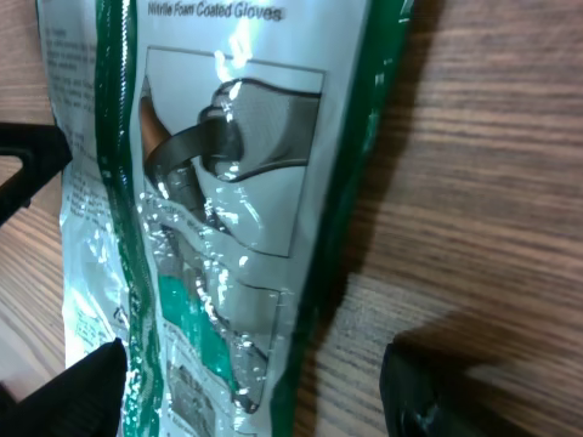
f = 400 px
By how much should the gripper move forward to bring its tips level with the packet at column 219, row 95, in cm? Approximately 1.2 centimeters
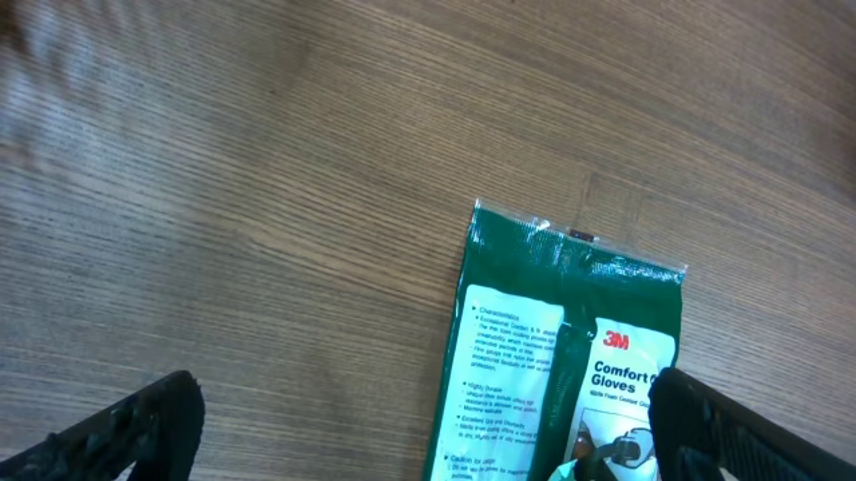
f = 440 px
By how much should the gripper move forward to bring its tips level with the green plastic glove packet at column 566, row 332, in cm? Approximately 10.6 centimeters
